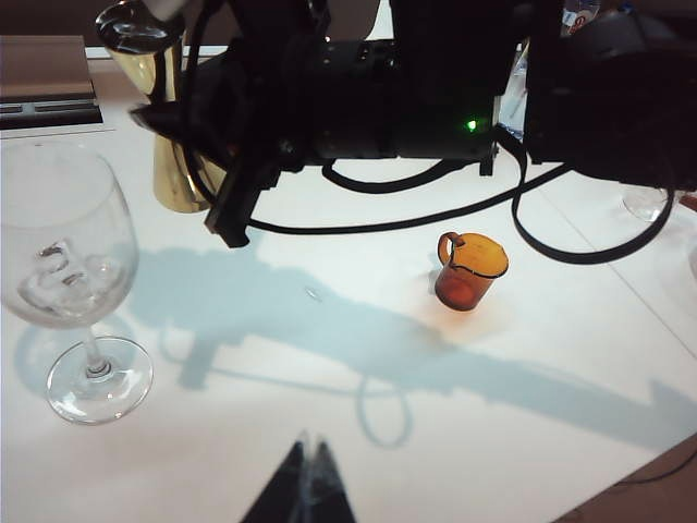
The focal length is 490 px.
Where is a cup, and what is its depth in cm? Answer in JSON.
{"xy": [475, 260], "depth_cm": 49.1}
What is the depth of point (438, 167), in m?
0.25
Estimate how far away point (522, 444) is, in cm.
43.1
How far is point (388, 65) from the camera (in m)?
0.23
